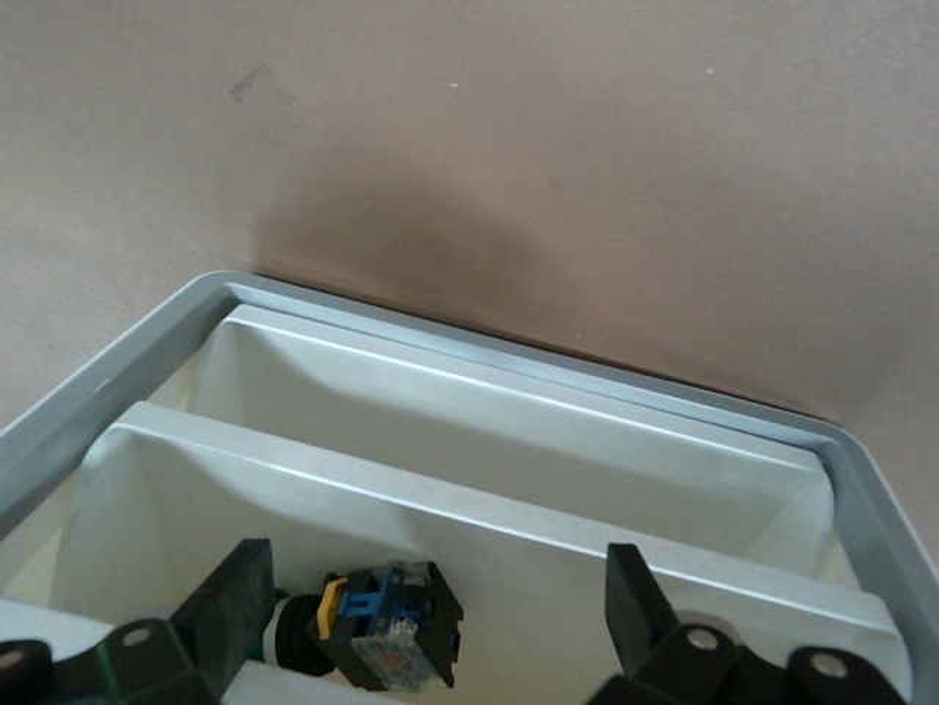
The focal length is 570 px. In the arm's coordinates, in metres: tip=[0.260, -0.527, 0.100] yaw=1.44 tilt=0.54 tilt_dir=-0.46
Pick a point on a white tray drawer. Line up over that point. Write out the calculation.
White tray drawer: at (484, 516)
Where the gripper would land: (450, 530)
Offset right in the picture ≈ 0.010 m
Offset up in the picture ≈ 0.008 m
Picture right, in the arm's axes = (cos(yaw), sin(yaw)) = (cos(1.44), sin(1.44)) = (0.130, 0.991)
Picture up, in the arm's axes = (-sin(yaw), cos(yaw)) = (-0.991, 0.130)
Move = offset right × picture right + offset up × picture up = 0.010 × (0.130, 0.991) + 0.008 × (-0.991, 0.130) = (-0.007, 0.011) m
New position = tip + move = (0.260, -0.527) + (-0.007, 0.011) = (0.253, -0.516) m
Distance to move = √((-0.007)² + 0.011²) = 0.013 m
Lined up already (within 0.02 m)? 0.013 < 0.02, so yes
